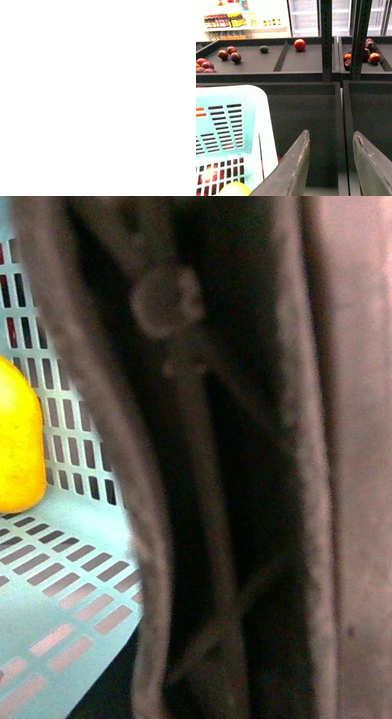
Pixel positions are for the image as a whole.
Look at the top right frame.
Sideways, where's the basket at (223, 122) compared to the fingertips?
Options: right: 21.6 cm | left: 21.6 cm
left: 21.6 cm
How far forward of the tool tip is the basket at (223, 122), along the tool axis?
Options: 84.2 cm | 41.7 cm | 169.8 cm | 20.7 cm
20.7 cm
